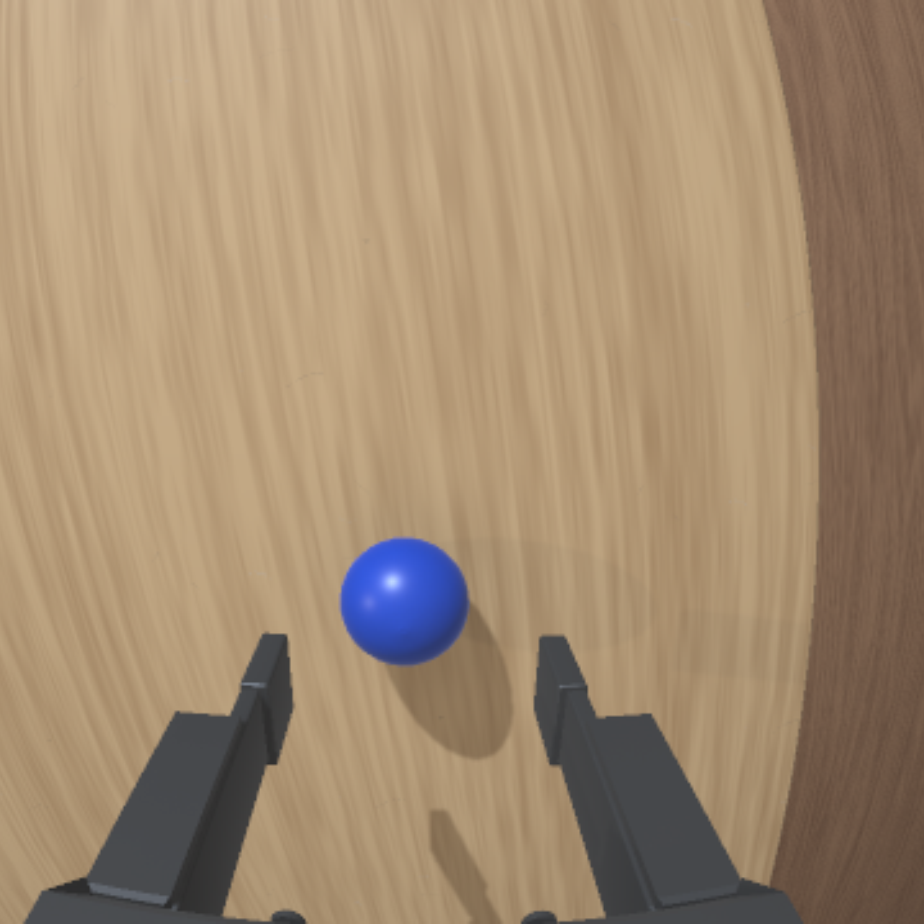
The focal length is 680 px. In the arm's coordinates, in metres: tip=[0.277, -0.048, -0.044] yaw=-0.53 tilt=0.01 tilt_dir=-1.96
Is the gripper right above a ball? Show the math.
Ball: pixel (404, 601)
Where the gripper would land: (413, 634)
Gap right in the picture ≈ -0.003 m
Gap up in the picture ≈ 0.011 m
Picture right, in the arm's axes = (cos(yaw), sin(yaw)) = (cos(-0.53), sin(-0.53)) = (0.863, -0.506)
Picture up, in the arm's axes = (-sin(yaw), cos(yaw)) = (0.506, 0.863)
Move = gap right × picture right + gap up × picture up = -0.003 × (0.863, -0.506) + 0.011 × (0.506, 0.863) = (0.003, 0.011) m
Goal = tip + move = (0.277, -0.048) + (0.003, 0.011) = (0.280, -0.037) m
Length of the move = √(0.003² + 0.011²) = 0.011 m
Lined up (within 0.02 m)? 0.011 < 0.02, so yes
